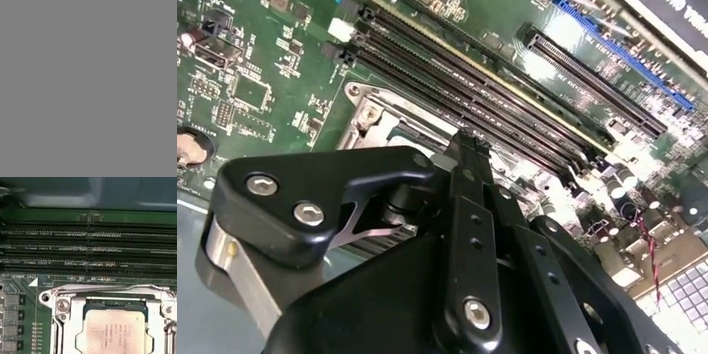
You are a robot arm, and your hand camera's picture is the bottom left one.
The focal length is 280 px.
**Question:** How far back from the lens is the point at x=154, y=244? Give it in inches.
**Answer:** 7.6

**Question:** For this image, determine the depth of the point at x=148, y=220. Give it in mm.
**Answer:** 199

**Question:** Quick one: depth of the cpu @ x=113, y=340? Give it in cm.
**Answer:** 17.8

